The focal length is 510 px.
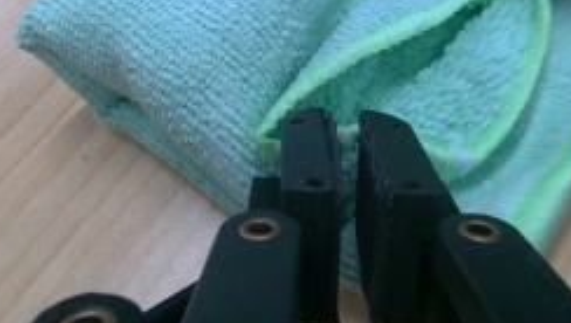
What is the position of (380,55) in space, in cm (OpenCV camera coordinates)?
(2.0, -2.2, 10.5)

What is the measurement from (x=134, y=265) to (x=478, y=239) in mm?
81

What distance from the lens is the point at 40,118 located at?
142 mm

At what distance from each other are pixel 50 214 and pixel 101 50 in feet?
0.16

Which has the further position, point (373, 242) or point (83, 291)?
point (83, 291)

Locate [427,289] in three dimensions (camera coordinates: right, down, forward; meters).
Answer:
(0.022, 0.020, 0.079)

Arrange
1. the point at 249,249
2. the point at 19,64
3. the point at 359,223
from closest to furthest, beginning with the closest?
the point at 249,249 → the point at 359,223 → the point at 19,64

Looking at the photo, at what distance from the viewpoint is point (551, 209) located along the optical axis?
0.10m

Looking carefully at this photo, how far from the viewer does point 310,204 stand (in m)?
0.08

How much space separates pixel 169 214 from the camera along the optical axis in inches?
4.92

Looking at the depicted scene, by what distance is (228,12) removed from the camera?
0.328 ft

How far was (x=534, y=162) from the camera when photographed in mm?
106

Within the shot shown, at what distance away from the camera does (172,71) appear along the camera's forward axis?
0.10m

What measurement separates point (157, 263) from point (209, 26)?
56mm

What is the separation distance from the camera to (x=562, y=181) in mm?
107

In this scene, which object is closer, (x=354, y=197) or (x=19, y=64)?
(x=354, y=197)

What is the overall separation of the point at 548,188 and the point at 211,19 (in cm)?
7.7

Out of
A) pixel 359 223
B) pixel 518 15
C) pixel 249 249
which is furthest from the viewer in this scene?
pixel 518 15

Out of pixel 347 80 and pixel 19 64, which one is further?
pixel 19 64

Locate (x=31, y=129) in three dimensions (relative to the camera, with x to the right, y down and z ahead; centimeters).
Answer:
(-6.9, -0.9, 14.0)

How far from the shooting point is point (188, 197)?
0.416 feet

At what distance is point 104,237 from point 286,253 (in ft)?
0.24
